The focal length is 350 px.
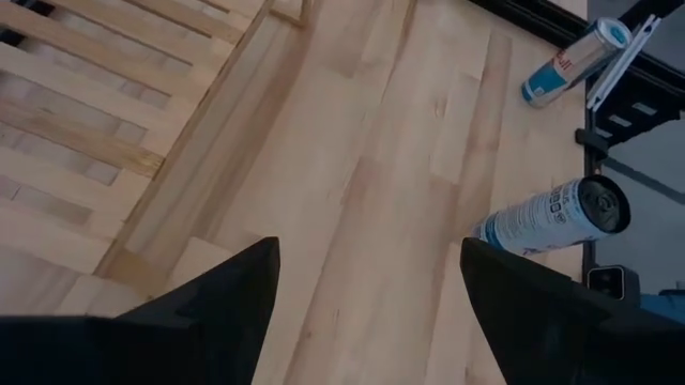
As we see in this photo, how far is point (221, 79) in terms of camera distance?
23.2 cm

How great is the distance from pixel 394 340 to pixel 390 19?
0.46m

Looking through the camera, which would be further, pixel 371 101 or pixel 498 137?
pixel 498 137

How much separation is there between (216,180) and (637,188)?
2306 mm

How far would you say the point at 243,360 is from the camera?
0.258 feet

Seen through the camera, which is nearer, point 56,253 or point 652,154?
point 56,253

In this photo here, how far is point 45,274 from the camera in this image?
0.30 m

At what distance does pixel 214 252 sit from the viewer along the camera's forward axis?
1.138 ft

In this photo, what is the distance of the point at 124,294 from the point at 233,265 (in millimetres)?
299

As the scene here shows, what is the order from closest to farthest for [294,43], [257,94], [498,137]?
1. [257,94]
2. [294,43]
3. [498,137]

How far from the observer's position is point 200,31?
232 mm

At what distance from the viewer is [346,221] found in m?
0.40

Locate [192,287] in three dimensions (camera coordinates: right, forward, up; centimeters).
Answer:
(-3.1, 7.0, -1.9)

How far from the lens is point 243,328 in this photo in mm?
77

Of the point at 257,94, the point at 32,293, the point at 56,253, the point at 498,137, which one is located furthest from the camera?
the point at 498,137

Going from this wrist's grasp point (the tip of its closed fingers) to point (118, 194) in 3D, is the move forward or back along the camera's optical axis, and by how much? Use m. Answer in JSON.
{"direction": "forward", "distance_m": 0.075}

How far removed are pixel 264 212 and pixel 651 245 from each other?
217.3 centimetres

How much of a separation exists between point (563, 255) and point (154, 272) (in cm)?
49.7

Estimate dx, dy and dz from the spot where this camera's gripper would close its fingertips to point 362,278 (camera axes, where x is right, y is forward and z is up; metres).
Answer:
(0.009, 0.270, -0.072)

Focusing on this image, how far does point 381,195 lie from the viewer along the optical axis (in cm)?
42.1

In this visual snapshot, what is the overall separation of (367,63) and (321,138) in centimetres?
14.5

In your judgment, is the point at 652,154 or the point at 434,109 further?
the point at 652,154

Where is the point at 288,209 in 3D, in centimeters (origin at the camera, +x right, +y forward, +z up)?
(-6.2, 38.3, -1.5)

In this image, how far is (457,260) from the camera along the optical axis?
0.42m

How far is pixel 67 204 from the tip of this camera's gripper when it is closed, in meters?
0.17

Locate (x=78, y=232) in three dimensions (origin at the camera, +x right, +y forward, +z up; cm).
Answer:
(-13.4, 17.2, -1.9)

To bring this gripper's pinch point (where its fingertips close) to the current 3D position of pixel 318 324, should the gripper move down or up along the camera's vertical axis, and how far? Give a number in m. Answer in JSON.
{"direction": "down", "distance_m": 0.112}
